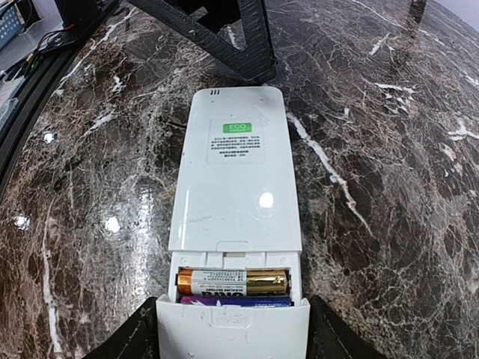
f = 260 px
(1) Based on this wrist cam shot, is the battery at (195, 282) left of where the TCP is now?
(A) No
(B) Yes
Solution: (B) Yes
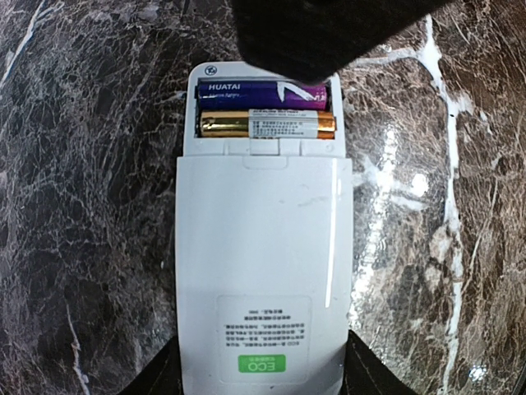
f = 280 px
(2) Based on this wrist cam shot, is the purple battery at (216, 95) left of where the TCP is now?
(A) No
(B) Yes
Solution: (B) Yes
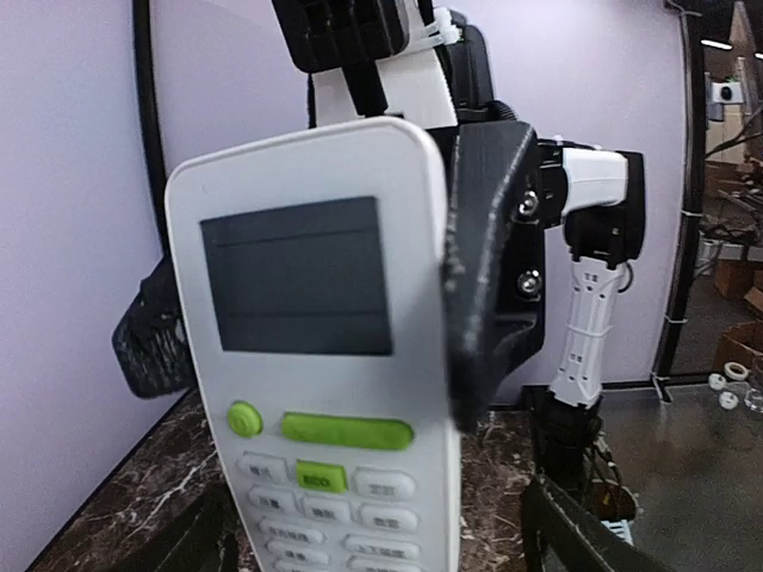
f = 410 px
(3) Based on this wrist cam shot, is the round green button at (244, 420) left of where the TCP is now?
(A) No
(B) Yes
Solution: (B) Yes
